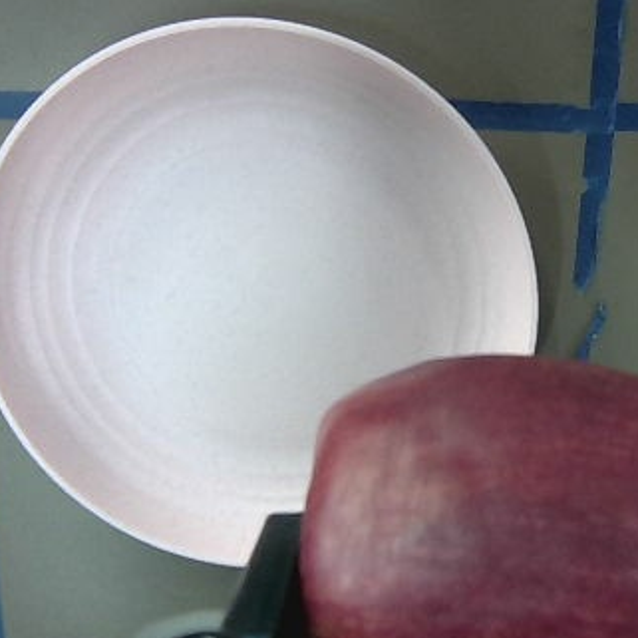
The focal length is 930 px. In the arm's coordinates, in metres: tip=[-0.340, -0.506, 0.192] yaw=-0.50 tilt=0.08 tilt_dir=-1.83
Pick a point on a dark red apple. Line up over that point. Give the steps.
Dark red apple: pixel (521, 553)
Where the gripper would land: (510, 556)
Gap right in the image ≈ -0.001 m
Gap up in the image ≈ 0.019 m
Image right, in the arm's axes = (cos(yaw), sin(yaw)) = (cos(-0.50), sin(-0.50)) = (0.878, -0.479)
Image up, in the arm's axes = (-sin(yaw), cos(yaw)) = (0.479, 0.878)
Move = gap right * image right + gap up * image up = -0.001 * (0.878, -0.479) + 0.019 * (0.479, 0.878) = (0.008, 0.017) m
Goal = tip + move = (-0.340, -0.506) + (0.008, 0.017) = (-0.332, -0.489) m
Length of the move = sqrt(0.008^2 + 0.017^2) = 0.019 m
Already lined up (within 0.02 m)? 0.019 < 0.02, so yes
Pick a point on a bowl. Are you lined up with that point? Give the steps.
Bowl: pixel (239, 219)
Where the gripper would land: (510, 556)
Gap right in the image ≈ -0.084 m
Gap up in the image ≈ 0.027 m
Image right, in the arm's axes = (cos(yaw), sin(yaw)) = (cos(-0.50), sin(-0.50)) = (0.878, -0.479)
Image up, in the arm's axes = (-sin(yaw), cos(yaw)) = (0.479, 0.878)
Move = gap right * image right + gap up * image up = -0.084 * (0.878, -0.479) + 0.027 * (0.479, 0.878) = (-0.061, 0.064) m
Goal = tip + move = (-0.340, -0.506) + (-0.061, 0.064) = (-0.401, -0.442) m
Length of the move = sqrt((-0.061)^2 + 0.064^2) = 0.088 m
Lined up (within 0.02 m)? 0.088 >= 0.02, so no
